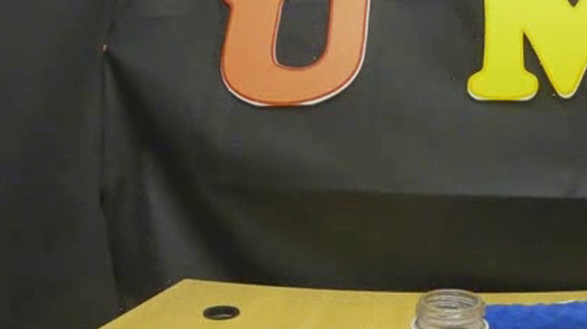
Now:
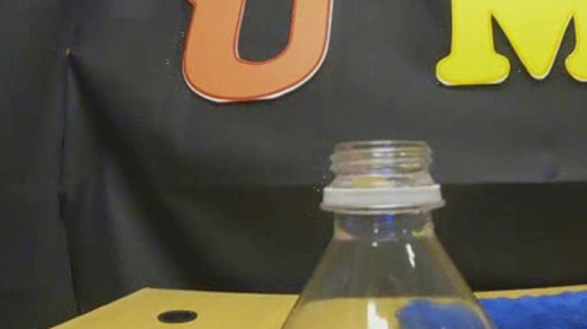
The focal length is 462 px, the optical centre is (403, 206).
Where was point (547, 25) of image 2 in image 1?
[576, 45]
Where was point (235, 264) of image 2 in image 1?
[271, 259]
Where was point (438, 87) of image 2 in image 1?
[469, 101]
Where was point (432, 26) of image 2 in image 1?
[466, 40]
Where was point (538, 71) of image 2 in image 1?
[565, 90]
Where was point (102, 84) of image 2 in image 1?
[140, 83]
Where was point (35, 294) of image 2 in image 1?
[77, 285]
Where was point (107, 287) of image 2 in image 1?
[151, 279]
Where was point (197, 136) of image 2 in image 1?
[236, 138]
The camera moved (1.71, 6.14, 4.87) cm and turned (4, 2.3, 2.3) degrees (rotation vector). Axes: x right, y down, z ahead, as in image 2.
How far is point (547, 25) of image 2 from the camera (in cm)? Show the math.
In image 1: (576, 45)
Lens distortion: too large to triangulate
Depth by eye ≈ 63.5 cm
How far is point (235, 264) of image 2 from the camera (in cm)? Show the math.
In image 1: (271, 259)
Lens distortion: too large to triangulate
Depth by eye ≈ 69.8 cm
